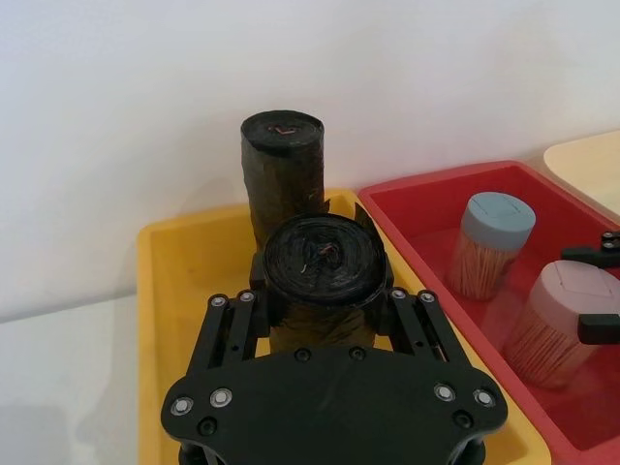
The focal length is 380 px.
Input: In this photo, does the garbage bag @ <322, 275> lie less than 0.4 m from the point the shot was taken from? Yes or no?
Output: yes
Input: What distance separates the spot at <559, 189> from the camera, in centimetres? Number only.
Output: 34.7
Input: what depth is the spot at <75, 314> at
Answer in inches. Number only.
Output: 12.3
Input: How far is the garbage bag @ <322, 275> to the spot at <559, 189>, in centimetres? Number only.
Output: 29.7
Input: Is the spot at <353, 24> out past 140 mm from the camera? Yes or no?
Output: yes
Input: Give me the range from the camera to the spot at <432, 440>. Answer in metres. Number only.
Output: 0.101
